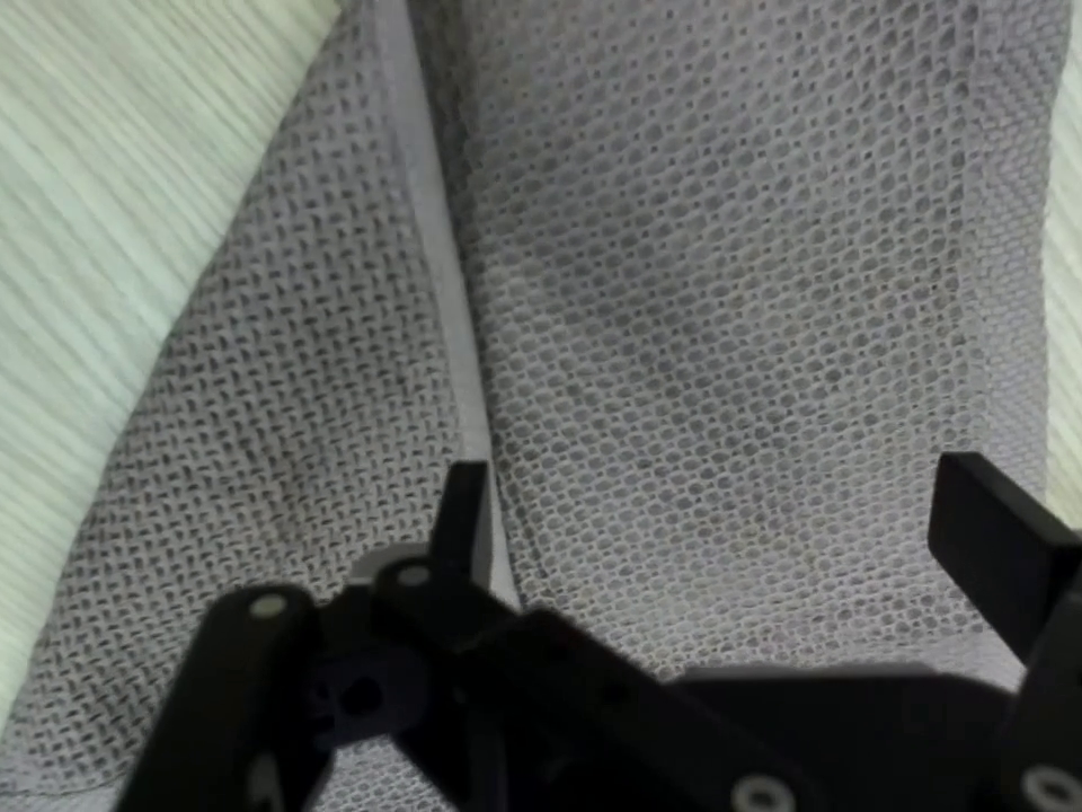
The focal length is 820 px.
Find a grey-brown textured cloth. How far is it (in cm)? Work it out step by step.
Location: (727, 212)
Opposite edges: (138, 406), (1044, 406)
Size in the image = 1044 - 138 = 906 px
True size ≈ 23.7 cm
Depth = focal length × true size / size in the image = 820 × 23.7 / 906 = 21.5 cm
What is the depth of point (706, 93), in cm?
18.7
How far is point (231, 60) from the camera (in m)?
0.181
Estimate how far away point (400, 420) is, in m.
0.214
